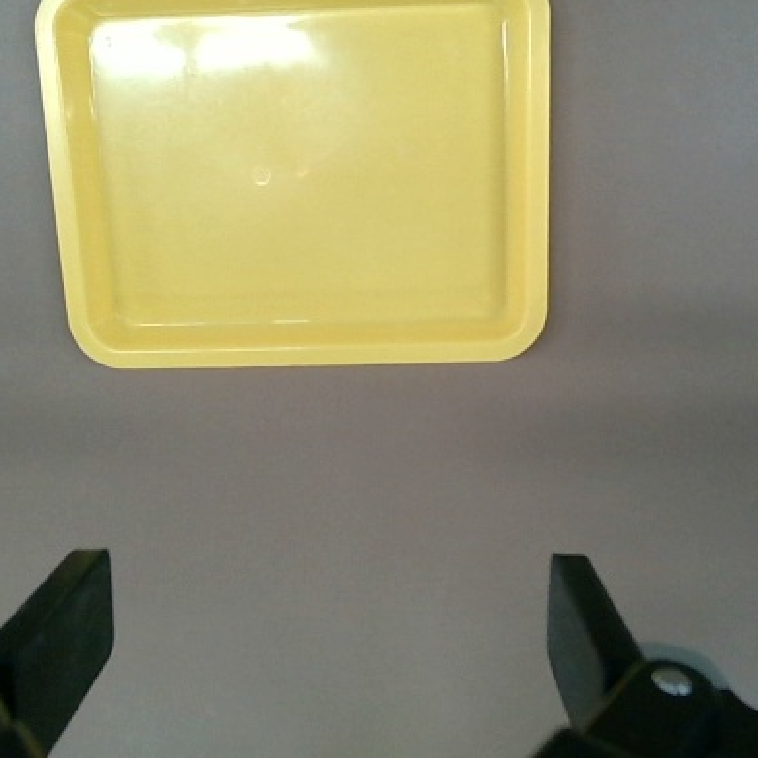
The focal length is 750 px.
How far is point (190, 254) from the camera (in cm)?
54.1
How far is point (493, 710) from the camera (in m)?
0.607
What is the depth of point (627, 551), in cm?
57.4
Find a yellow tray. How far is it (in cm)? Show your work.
Pixel: (301, 148)
Opposite edges: (50, 170), (546, 156)
Size in the image = √((546 − 50)² + (170 − 156)²) = 496 px
Physical size ≈ 33.8 cm
Distance = focal length × physical size ÷ size in the image = 750 × 33.8 ÷ 496 = 51.1 cm
